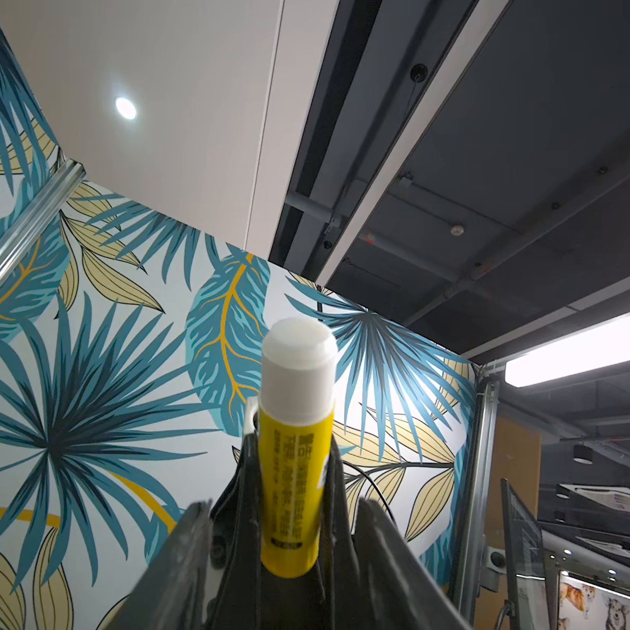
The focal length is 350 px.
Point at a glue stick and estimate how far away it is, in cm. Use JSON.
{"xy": [298, 346], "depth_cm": 9.7}
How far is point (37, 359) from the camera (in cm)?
64.4
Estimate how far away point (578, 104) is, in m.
2.129
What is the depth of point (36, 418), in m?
0.613
